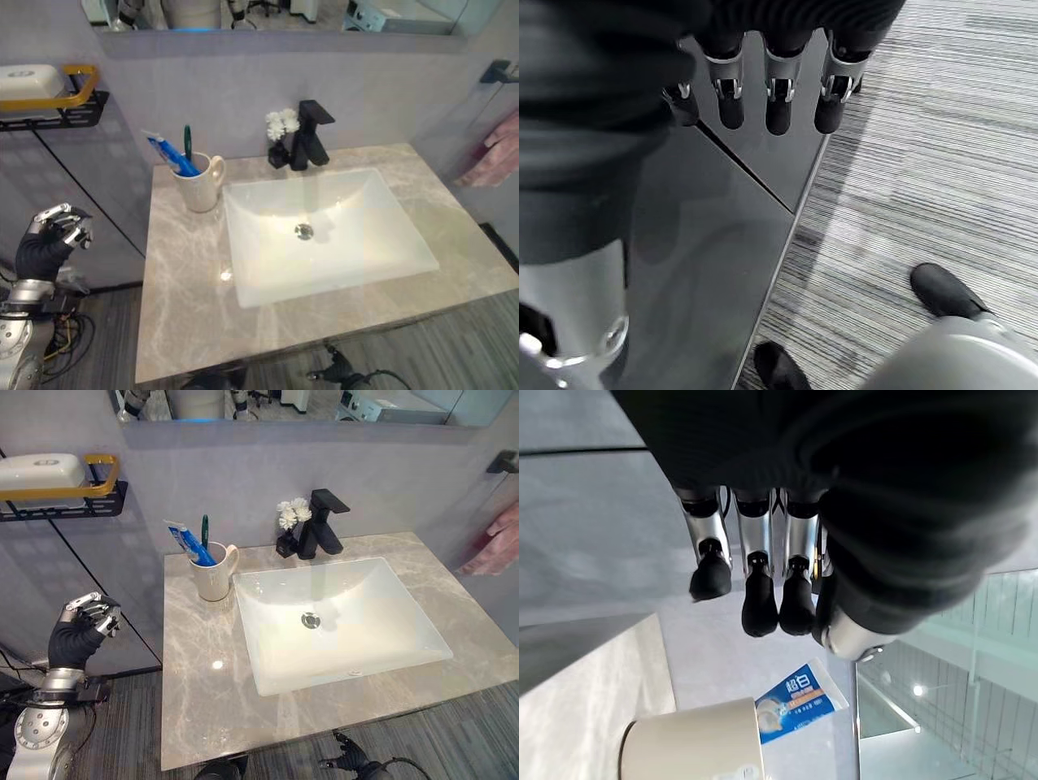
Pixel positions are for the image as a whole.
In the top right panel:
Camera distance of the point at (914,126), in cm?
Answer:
approx. 66.5 centimeters
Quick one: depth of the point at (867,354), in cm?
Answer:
approx. 58.0 centimeters
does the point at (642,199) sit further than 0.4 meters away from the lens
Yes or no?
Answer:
no
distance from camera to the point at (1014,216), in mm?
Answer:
approx. 578 millimeters
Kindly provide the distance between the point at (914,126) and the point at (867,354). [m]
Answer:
approx. 0.438 meters
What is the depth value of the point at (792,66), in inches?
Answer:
approx. 5.4 inches
